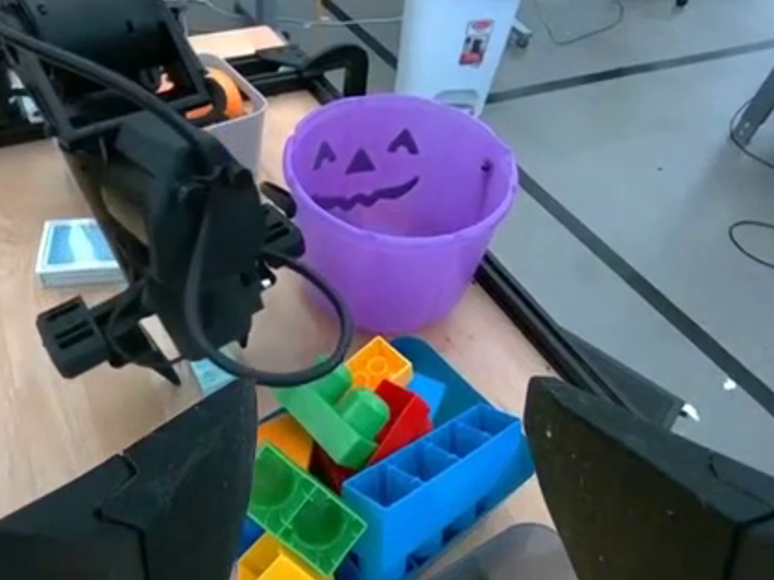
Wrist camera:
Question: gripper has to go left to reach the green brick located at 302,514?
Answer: Yes.

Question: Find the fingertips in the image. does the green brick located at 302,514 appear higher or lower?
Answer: In the image, the green brick located at 302,514 appears lower than the fingertips.

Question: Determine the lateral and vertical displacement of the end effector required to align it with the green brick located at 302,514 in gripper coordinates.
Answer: You'd move 1.0 inches left and 5.6 inches down.

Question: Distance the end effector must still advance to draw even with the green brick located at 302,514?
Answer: The green brick located at 302,514: 5.5 inches.

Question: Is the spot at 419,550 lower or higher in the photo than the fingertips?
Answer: In the photo, the spot at 419,550 appears lower than the fingertips.

